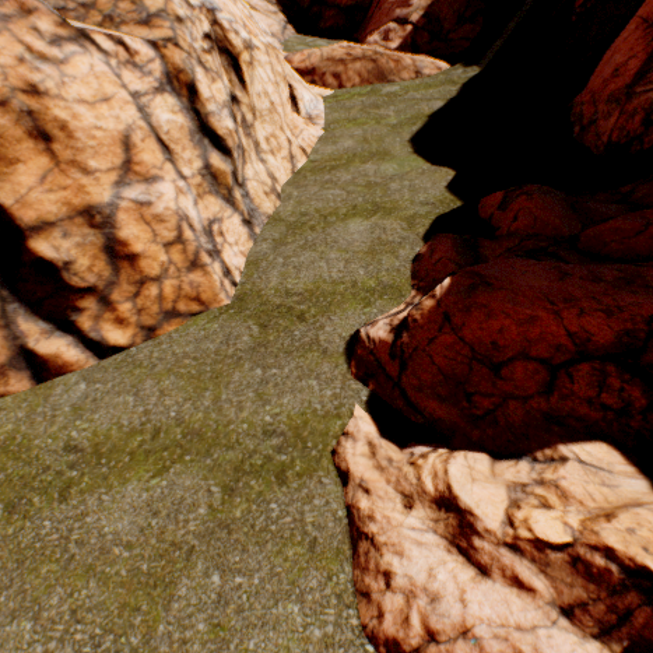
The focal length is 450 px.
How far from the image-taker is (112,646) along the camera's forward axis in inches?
207

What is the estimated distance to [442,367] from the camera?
21.5 feet

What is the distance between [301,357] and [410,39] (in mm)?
19718

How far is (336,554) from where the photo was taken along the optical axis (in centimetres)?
548

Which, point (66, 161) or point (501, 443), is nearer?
point (501, 443)

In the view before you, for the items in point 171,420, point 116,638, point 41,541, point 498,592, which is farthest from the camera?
point 171,420

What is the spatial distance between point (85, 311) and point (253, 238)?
3.80 metres

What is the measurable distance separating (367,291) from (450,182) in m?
4.61

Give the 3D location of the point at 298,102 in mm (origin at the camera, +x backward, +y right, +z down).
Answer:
(-15341, -932, -7875)

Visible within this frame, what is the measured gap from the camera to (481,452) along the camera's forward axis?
5920 millimetres

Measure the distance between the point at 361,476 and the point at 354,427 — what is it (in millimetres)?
805

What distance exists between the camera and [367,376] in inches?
282

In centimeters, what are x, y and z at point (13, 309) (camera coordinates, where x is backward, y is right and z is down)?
(-792, -508, -32)

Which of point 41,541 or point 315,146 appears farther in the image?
point 315,146

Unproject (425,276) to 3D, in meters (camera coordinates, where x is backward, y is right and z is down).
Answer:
(-8.53, 1.96, -1.00)

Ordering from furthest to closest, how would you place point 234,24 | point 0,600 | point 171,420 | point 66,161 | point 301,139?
point 301,139 → point 234,24 → point 66,161 → point 171,420 → point 0,600

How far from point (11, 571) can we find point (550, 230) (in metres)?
9.56

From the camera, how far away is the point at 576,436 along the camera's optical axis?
18.7ft

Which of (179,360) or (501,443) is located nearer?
(501,443)

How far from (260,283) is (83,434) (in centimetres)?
398

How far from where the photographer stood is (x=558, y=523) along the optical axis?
473 cm

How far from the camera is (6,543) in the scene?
6.37 metres

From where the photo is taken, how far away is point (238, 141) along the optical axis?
1028 cm
